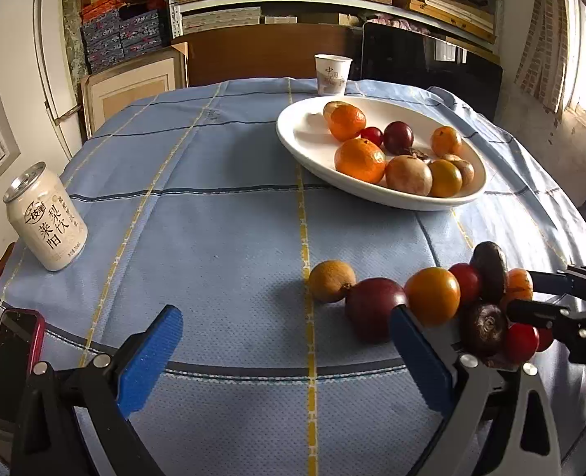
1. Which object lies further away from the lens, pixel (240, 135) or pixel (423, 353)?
Pixel (240, 135).
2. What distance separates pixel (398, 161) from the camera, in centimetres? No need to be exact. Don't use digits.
Twenty centimetres.
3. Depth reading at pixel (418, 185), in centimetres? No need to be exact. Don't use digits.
Twenty centimetres.
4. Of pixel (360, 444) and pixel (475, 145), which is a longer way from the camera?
Pixel (475, 145).
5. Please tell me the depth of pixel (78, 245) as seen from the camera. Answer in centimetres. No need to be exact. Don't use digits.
Seventeen centimetres.
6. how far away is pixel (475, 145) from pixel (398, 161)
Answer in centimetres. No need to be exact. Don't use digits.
Thirty centimetres.
